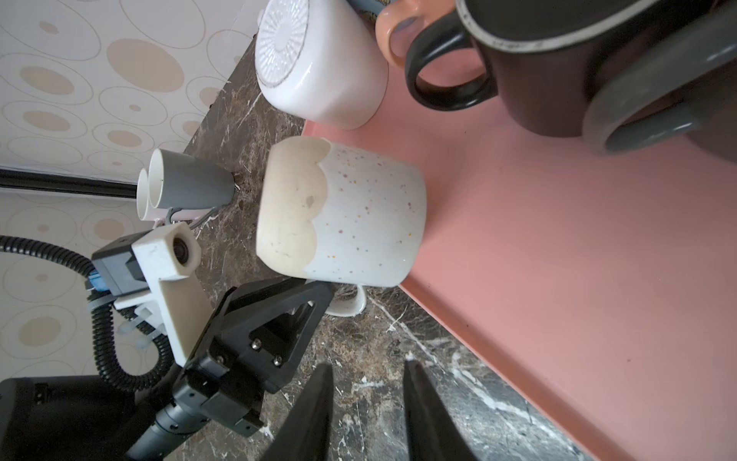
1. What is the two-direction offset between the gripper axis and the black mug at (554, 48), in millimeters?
Shift 61 millimeters right and 98 millimeters up.
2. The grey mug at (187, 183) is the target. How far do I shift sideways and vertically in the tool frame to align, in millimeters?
Move the gripper 259 millimeters left and 27 millimeters down.
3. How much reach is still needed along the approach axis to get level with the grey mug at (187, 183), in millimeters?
304 millimeters forward.
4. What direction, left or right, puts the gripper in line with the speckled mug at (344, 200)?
It's left for the speckled mug at (344, 200).
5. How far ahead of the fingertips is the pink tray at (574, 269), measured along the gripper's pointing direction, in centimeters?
6.2 centimeters ahead.
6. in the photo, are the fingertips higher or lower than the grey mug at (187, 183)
The fingertips are lower in the photo.
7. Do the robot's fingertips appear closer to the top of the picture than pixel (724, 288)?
No.
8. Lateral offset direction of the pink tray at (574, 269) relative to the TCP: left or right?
Right, that's it.
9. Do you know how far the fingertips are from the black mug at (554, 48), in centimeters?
About 12.1 centimeters from the black mug at (554, 48).
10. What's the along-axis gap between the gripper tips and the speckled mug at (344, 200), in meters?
Around 0.071 meters forward.
